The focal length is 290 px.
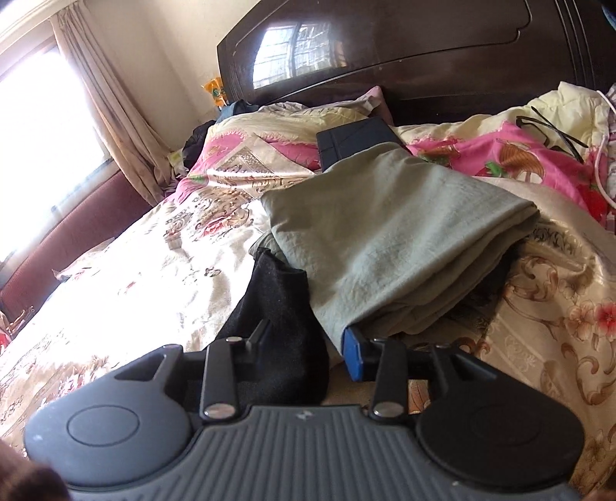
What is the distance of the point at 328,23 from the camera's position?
613mm

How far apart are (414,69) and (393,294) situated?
64.4 centimetres

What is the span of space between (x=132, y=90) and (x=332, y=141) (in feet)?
6.563

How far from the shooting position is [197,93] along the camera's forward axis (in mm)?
1759

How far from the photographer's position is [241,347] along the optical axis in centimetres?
9.3

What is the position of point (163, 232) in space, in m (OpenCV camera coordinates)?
(-0.370, -0.074, 0.684)

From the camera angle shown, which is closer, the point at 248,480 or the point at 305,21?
the point at 248,480

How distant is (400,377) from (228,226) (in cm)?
53.2

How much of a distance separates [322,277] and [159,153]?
215.4 cm

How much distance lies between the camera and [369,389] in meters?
0.192

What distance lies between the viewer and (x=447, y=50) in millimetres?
432

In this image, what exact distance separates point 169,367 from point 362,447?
5.6 centimetres

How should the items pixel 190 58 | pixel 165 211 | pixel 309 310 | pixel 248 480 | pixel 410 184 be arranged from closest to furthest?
1. pixel 248 480
2. pixel 309 310
3. pixel 410 184
4. pixel 165 211
5. pixel 190 58

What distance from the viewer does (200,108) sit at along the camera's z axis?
6.159 feet

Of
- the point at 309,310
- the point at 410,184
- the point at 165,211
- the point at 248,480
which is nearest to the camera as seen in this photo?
the point at 248,480

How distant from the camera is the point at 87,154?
169.5 cm

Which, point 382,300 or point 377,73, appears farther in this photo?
point 377,73

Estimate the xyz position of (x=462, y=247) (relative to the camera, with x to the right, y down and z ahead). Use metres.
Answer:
(0.100, -0.009, 0.162)

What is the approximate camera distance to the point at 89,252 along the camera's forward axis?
158.8cm

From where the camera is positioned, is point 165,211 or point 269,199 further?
point 165,211

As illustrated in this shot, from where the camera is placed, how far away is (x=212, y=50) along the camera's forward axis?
1266 millimetres

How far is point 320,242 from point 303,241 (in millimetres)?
14

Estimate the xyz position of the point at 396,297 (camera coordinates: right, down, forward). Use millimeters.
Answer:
(50, 20, 150)
